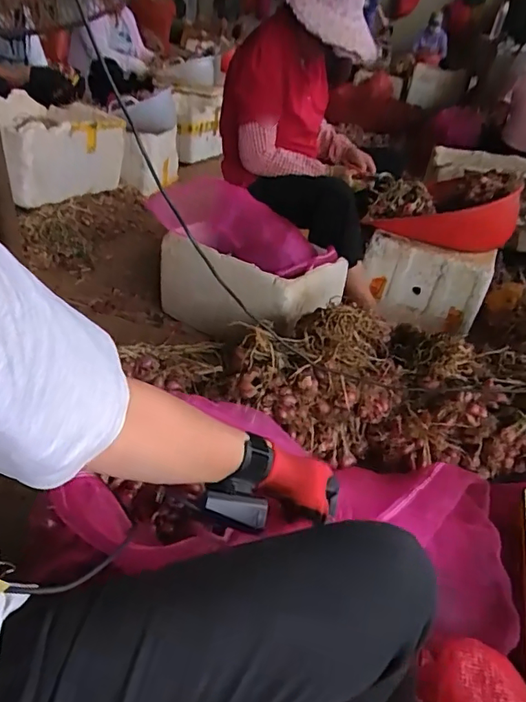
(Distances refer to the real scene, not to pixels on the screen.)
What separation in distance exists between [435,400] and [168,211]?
88.5cm

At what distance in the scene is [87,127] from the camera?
1866 mm

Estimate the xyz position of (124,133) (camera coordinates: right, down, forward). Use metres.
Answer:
(-0.557, -0.870, 2.049)

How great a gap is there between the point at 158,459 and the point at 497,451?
0.792 m

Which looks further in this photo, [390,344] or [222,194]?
[222,194]

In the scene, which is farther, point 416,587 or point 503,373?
point 503,373

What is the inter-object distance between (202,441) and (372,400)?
0.663 metres

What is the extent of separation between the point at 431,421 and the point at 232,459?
652 millimetres

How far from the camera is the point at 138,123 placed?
212.3 cm

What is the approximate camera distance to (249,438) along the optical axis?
1.634 feet

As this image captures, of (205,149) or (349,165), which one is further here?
(205,149)

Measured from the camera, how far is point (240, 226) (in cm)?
141.0

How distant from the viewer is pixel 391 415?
1.046m

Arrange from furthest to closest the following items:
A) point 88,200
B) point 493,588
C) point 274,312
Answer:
1. point 88,200
2. point 274,312
3. point 493,588

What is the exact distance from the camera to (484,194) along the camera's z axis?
150.7 cm

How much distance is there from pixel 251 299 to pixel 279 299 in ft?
0.259

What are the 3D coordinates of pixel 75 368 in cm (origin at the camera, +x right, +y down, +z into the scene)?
(-12.0, 1.1, 32.0)

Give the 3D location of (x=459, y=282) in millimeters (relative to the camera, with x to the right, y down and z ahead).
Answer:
(592, -204, 1551)

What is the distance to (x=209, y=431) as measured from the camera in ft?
1.498

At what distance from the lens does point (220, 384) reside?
3.524 ft

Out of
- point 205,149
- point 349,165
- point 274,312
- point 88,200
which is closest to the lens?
point 274,312

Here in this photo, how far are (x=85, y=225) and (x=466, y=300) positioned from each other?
54.19 inches

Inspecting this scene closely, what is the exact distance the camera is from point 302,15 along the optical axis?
1.268m
